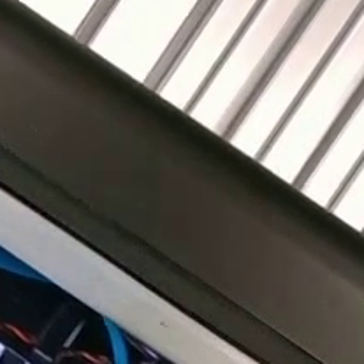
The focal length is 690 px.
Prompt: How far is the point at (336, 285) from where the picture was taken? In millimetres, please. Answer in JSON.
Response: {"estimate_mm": 156}

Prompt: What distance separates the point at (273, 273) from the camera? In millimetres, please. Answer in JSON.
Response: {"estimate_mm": 155}

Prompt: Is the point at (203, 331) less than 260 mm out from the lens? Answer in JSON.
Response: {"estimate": true}

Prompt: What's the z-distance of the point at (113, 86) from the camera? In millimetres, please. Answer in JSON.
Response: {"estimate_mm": 162}

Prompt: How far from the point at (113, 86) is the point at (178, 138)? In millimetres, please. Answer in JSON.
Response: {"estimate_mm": 19}

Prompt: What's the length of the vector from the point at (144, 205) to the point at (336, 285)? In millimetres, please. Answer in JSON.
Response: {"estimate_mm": 46}

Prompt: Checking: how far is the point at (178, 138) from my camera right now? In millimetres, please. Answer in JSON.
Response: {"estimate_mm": 160}

